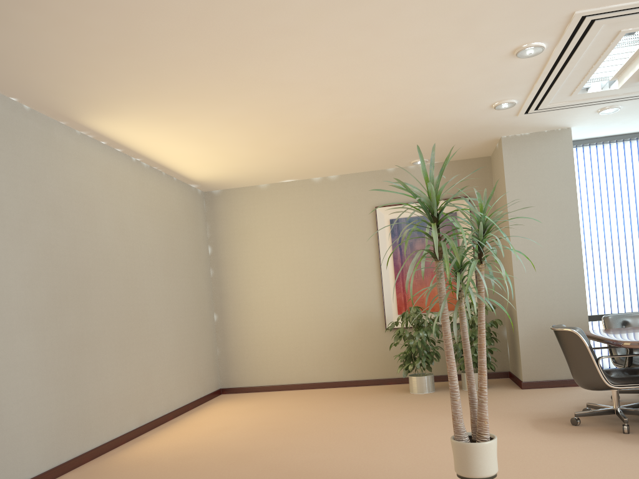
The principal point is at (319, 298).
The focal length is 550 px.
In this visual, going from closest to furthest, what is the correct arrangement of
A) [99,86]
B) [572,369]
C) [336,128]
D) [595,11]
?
1. [595,11]
2. [99,86]
3. [572,369]
4. [336,128]

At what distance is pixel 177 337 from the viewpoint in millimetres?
6924

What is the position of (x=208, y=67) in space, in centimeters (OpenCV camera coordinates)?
(-83, -171, 408)

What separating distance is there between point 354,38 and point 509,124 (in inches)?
118

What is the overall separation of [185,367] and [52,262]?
2739mm

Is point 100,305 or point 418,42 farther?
point 100,305

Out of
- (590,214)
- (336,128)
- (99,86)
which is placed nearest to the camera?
(99,86)

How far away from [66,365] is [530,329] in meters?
5.04

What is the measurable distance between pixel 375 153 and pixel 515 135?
168 cm

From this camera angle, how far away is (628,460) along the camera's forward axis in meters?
3.70

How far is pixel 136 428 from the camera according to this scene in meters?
5.74

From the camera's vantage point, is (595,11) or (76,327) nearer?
(595,11)

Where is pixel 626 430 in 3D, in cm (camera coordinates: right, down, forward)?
(241, 104, 432)

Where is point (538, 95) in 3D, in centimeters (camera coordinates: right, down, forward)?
(209, -194, 525)

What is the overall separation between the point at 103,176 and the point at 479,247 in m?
4.09

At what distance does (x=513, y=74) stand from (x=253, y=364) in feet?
17.1

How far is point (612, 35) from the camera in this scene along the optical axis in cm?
411

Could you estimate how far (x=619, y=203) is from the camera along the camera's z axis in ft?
23.3

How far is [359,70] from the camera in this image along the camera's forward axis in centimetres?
435

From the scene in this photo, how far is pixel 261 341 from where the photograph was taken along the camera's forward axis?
8110 mm

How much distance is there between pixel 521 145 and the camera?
657 cm

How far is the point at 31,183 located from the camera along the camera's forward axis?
448 centimetres

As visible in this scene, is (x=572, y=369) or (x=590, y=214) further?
(x=590, y=214)
